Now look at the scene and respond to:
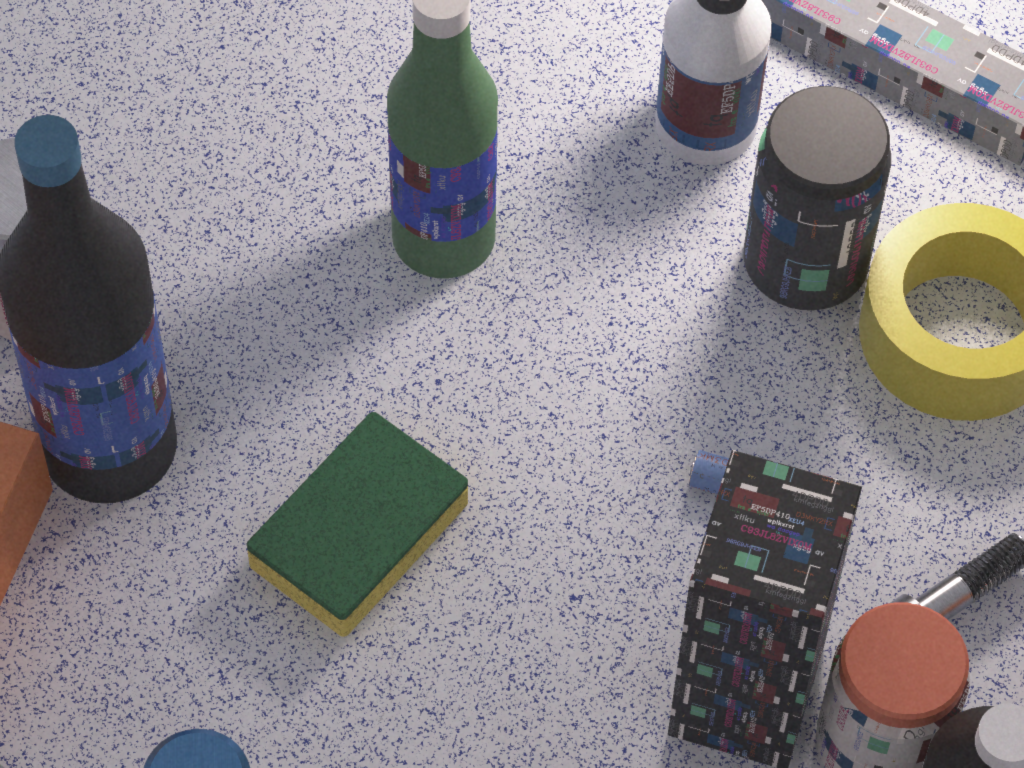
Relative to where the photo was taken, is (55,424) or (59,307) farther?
(55,424)

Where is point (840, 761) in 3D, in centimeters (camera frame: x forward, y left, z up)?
(163.1, -17.0, -19.5)

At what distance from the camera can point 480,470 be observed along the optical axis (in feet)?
5.728

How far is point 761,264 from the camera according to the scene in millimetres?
1776

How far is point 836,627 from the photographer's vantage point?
1.702m

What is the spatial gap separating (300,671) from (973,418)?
0.402 metres

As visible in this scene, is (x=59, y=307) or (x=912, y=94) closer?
(x=59, y=307)

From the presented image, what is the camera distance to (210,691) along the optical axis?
1679 mm

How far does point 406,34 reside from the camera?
1.890m

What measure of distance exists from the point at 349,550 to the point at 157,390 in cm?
13.4

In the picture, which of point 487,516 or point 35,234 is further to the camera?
point 487,516

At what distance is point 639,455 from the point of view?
5.747 feet

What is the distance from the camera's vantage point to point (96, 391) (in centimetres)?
162.4

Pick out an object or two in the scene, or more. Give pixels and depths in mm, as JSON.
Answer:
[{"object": "bottle", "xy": [442, 146], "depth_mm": 1688}]

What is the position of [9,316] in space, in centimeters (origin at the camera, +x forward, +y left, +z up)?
(159.1, 25.4, 3.4)

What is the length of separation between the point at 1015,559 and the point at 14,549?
53.9 cm

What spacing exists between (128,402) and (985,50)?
0.554 m

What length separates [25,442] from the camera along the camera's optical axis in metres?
1.674
